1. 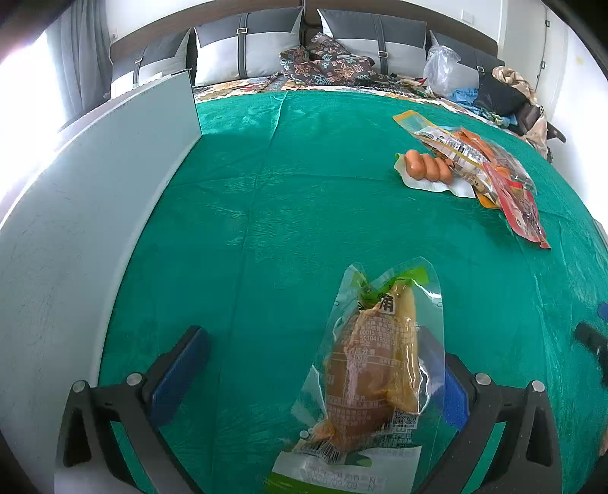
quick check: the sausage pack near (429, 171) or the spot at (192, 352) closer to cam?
spot at (192, 352)
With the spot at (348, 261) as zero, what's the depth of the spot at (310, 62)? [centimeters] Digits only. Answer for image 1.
57.2
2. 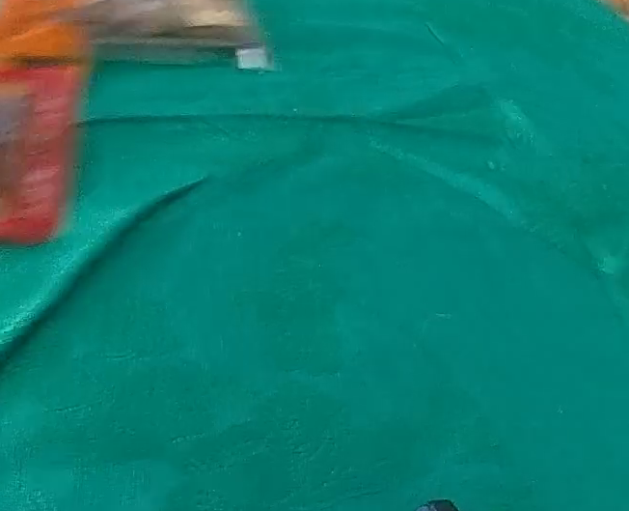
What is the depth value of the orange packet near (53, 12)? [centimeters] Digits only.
24.0
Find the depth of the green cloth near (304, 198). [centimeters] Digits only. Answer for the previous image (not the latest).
19.0
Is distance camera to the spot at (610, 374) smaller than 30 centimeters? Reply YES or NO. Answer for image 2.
YES
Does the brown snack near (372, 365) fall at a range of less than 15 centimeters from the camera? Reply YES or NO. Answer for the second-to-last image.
YES
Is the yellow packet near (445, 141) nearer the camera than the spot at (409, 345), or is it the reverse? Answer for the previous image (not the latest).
spot at (409, 345)
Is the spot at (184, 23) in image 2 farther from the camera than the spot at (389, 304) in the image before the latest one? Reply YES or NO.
YES
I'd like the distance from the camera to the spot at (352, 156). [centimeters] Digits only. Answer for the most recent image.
21.5
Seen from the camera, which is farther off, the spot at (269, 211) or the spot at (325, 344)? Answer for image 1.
spot at (269, 211)
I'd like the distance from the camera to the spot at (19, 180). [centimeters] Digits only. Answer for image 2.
17.4
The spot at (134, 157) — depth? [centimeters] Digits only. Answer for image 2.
19.5
